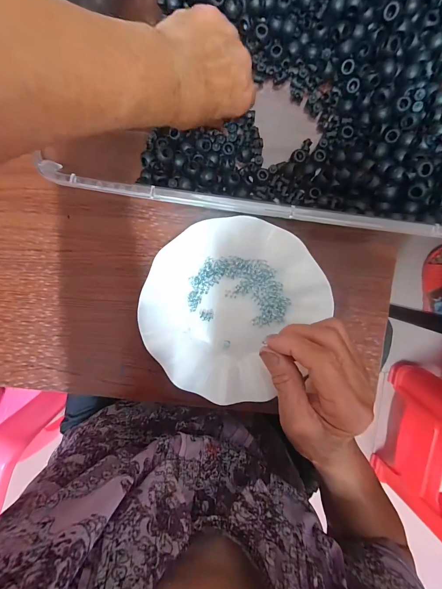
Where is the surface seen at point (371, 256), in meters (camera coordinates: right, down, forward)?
(0.158, -0.041, 0.299)

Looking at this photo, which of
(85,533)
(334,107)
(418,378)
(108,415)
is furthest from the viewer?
(418,378)

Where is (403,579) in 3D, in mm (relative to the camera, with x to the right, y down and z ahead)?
(156, 244, 242)

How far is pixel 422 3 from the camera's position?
24.1 centimetres

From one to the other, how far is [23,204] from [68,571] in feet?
1.031

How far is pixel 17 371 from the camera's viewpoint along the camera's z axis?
325 mm

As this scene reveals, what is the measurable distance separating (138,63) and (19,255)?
0.252 m

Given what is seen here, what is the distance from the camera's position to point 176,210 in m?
0.302

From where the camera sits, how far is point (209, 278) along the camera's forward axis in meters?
0.299

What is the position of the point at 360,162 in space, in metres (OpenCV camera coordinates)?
(0.128, -0.121, 0.259)

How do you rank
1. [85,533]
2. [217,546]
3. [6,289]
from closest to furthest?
1. [85,533]
2. [217,546]
3. [6,289]

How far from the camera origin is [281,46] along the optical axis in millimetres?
269

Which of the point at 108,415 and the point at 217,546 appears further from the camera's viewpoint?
the point at 108,415

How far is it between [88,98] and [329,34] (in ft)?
0.821

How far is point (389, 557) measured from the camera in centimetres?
25.7

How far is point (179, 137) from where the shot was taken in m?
0.276

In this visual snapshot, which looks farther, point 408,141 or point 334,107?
point 334,107

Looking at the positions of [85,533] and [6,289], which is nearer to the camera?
[85,533]

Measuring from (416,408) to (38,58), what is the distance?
92.2cm

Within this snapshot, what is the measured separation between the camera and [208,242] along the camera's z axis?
0.286 meters

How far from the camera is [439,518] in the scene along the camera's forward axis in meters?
0.621

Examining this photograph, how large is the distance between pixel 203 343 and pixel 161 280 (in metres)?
0.079

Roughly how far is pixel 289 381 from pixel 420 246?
802 mm
